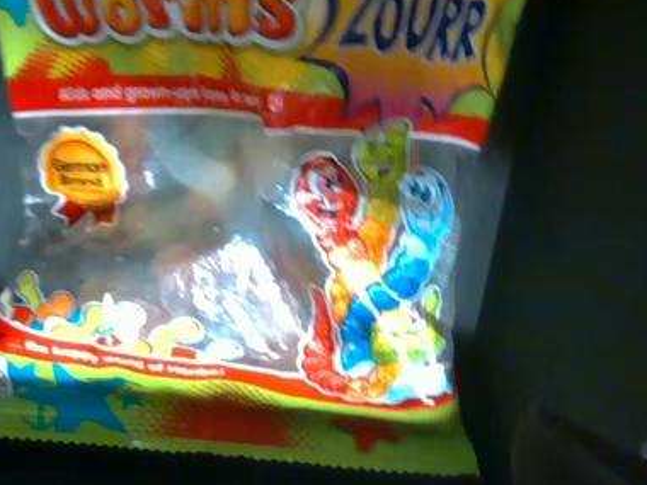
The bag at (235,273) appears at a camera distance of 148 mm.
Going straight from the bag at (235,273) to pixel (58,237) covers 49 mm.
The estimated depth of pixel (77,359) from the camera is 144 mm.
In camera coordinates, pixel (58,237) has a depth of 140 mm.
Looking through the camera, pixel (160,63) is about 131 mm away.
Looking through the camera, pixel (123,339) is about 146 mm away.
